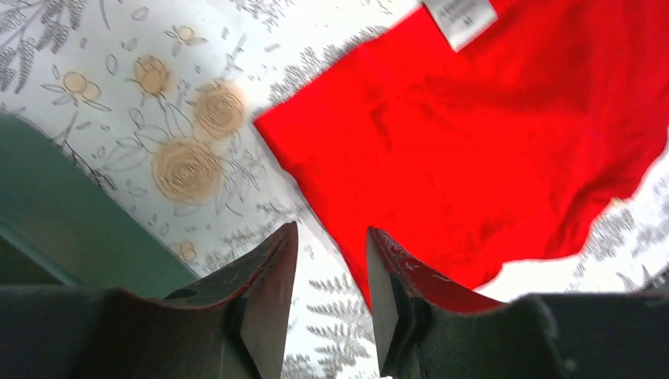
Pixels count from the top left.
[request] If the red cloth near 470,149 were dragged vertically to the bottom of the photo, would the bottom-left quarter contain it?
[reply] No.
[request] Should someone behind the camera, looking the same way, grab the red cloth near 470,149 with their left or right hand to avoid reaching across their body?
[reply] Right.
